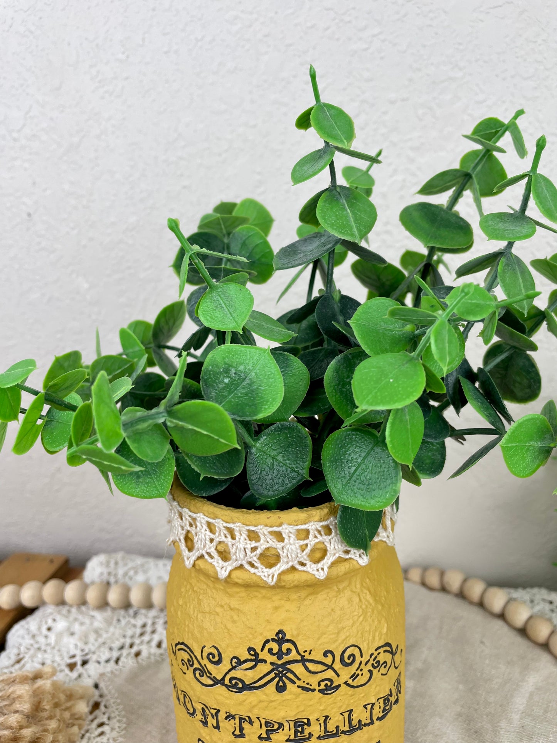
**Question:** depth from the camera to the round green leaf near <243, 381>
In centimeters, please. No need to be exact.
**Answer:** I'd estimate 29 cm.

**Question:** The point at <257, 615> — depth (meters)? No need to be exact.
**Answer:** That's 0.33 m.

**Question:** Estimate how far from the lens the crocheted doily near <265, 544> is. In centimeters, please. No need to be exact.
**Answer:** Its depth is about 32 cm.

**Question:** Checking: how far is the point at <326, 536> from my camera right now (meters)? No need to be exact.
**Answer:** It's 0.32 m away.

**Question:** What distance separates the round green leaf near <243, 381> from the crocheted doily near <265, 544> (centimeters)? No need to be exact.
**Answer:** The distance is about 6 cm.

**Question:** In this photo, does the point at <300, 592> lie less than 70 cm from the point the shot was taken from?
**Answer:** Yes.

